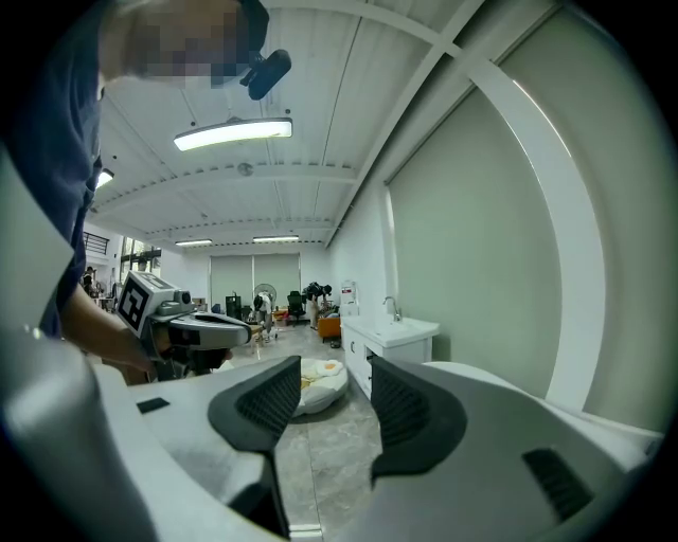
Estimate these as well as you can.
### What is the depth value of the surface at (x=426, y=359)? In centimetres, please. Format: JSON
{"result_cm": 106.5}

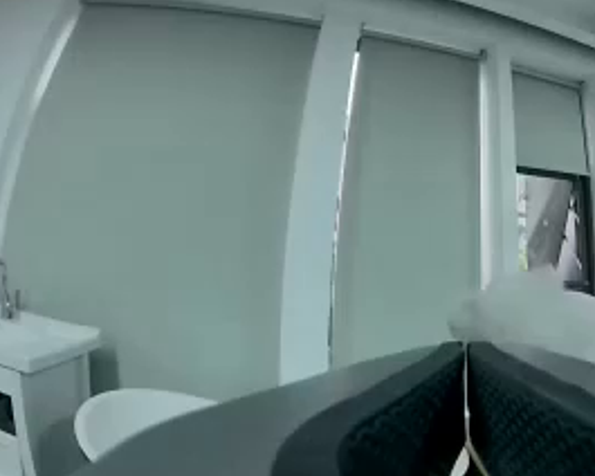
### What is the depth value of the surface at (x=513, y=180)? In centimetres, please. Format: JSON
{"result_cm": 148.7}

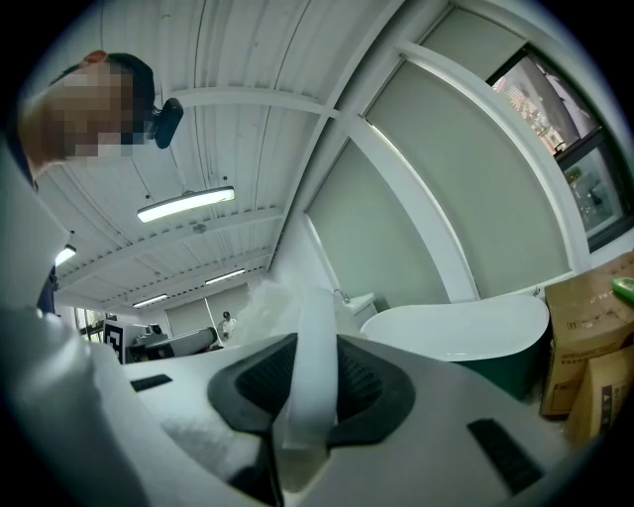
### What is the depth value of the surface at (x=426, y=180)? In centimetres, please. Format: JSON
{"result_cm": 101.0}

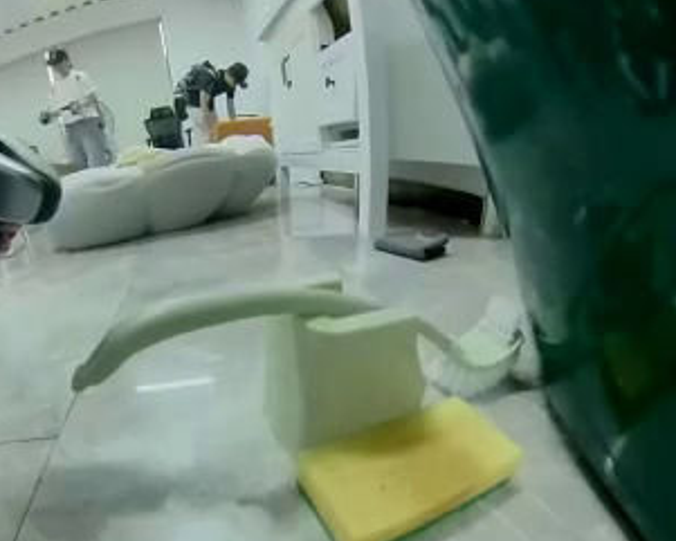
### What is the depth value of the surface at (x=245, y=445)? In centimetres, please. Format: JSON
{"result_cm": 22.4}

